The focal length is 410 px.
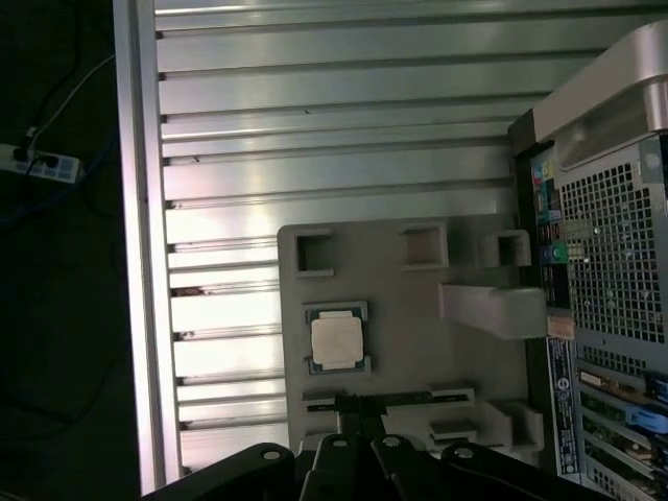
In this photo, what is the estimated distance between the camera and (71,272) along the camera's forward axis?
1134mm

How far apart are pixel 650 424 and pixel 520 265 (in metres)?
0.14

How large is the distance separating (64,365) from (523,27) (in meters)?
1.29

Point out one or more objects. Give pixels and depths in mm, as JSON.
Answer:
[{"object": "cpu", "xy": [337, 339], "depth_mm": 350}]

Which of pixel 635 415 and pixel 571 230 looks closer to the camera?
pixel 635 415

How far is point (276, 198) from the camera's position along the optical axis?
37.5cm

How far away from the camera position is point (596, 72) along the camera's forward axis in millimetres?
252

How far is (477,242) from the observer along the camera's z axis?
14.65 inches

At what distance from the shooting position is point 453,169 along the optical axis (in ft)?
1.25

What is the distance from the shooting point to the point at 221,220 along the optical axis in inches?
14.60

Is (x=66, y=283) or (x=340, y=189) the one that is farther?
(x=66, y=283)

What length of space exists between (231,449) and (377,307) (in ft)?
0.59

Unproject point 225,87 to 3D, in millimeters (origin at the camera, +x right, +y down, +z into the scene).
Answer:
(-99, -154, 375)

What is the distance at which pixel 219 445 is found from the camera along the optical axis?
36.5 centimetres

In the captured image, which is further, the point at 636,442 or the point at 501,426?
the point at 501,426

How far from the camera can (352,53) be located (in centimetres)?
38.1

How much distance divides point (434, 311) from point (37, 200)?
1.21 m

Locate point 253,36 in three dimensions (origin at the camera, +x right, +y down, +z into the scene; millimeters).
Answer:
(-74, -202, 378)
